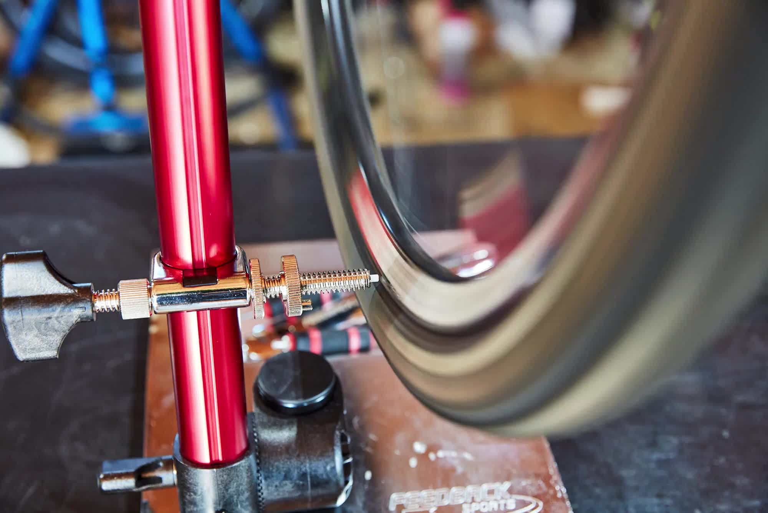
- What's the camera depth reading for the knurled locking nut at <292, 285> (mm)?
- 388mm
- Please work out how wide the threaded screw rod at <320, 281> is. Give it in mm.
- 7mm
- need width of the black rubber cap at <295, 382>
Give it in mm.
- 27mm
